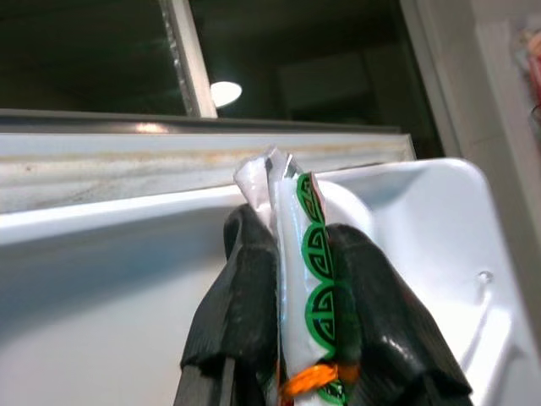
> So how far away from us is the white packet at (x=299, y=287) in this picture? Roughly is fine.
3 in
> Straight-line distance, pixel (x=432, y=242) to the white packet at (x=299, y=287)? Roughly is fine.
9 in
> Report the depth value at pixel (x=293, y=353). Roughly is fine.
3 in
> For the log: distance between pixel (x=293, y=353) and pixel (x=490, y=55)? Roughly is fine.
39 in
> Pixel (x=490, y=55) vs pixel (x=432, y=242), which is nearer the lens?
Pixel (x=432, y=242)
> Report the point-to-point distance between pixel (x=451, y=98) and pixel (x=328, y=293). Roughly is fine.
39 in
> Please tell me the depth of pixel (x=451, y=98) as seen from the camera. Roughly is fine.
35 in
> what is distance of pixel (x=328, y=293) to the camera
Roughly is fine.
3 in
